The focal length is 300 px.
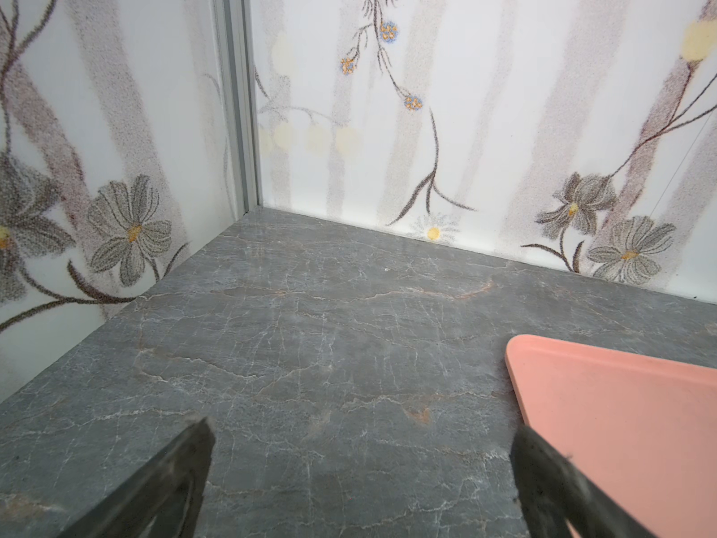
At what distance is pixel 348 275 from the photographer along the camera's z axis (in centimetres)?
36.4

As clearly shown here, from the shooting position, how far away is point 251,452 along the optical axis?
7.76 inches

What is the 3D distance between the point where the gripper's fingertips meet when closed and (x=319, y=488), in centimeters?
12.0

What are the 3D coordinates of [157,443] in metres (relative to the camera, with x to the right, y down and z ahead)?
(-0.129, 0.105, 0.195)

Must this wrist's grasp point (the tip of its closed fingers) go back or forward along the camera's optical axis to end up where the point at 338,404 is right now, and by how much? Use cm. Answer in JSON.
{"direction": "forward", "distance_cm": 13.5}

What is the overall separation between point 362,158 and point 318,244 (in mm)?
149

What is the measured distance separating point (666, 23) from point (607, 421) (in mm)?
405

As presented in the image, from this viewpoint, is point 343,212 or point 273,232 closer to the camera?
point 273,232

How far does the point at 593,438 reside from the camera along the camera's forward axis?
223 millimetres

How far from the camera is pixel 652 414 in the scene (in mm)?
243

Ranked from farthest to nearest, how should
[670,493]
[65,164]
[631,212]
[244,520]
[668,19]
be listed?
[631,212] → [668,19] → [65,164] → [670,493] → [244,520]

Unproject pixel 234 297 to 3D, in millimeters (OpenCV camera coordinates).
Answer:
(-128, 27, 310)

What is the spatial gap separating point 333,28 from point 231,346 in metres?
0.39

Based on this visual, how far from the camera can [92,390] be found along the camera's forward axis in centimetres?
21.8

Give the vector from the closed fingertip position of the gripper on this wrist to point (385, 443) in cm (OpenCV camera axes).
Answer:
(1.9, 6.4, 11.6)

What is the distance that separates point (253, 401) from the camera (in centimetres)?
22.4

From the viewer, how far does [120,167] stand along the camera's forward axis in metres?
0.30

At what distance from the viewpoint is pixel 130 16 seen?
280mm

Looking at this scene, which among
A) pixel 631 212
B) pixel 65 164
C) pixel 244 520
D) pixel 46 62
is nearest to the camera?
pixel 244 520

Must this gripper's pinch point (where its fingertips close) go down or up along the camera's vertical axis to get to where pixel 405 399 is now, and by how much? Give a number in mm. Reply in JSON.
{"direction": "down", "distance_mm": 47}

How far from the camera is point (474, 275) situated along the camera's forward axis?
394 millimetres

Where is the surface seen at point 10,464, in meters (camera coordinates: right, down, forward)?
(-0.204, 0.107, 0.179)

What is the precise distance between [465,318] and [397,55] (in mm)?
325

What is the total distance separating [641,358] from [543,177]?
0.25 metres

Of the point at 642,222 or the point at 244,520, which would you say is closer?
the point at 244,520

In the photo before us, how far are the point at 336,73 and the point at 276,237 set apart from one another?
22.7cm

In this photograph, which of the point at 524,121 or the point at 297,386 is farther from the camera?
the point at 524,121
